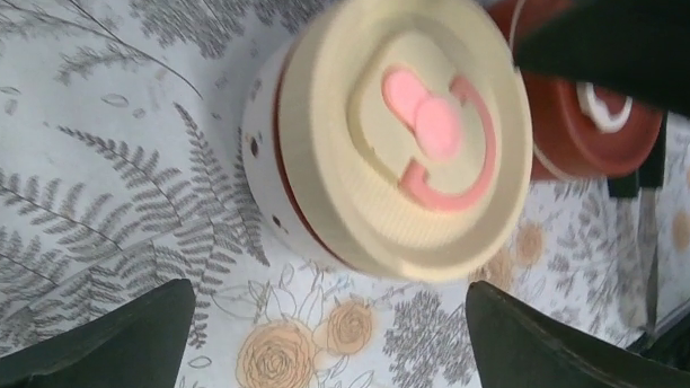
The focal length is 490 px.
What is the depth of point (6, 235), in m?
0.164
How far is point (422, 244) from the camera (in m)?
0.183
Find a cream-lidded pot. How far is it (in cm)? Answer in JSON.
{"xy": [386, 121], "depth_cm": 17.0}
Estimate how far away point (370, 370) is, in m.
0.248
